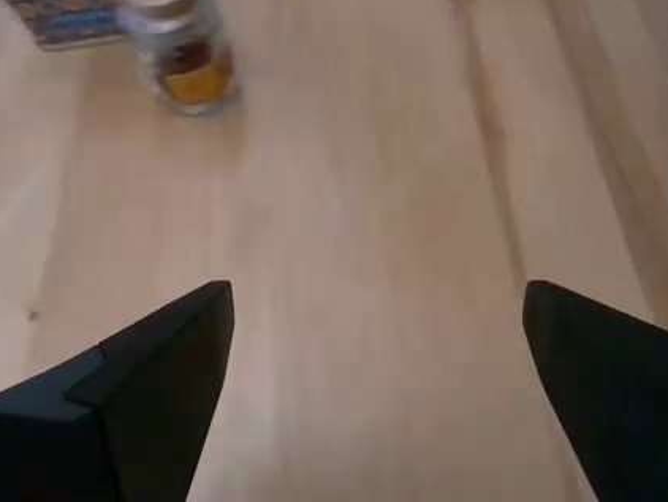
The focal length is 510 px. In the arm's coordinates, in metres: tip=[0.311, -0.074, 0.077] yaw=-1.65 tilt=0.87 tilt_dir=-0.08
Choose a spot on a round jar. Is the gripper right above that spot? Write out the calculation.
Round jar: at (168, 13)
Where the gripper would land: (361, 392)
Offset right in the image: about -0.071 m
Offset up in the image: about 0.126 m
Image right, in the arm's axes = (cos(yaw), sin(yaw)) = (cos(-1.65), sin(-1.65)) = (-0.079, -0.997)
Image up, in the arm's axes = (-sin(yaw), cos(yaw)) = (0.997, -0.079)
Move = offset right * image right + offset up * image up = -0.071 * (-0.079, -0.997) + 0.126 * (0.997, -0.079) = (0.131, 0.061) m
New position = tip + move = (0.311, -0.074) + (0.131, 0.061) = (0.442, -0.013) m
Length of the move = sqrt(0.131^2 + 0.061^2) = 0.145 m
Lined up (within 0.02 m)? 0.145 >= 0.02, so no
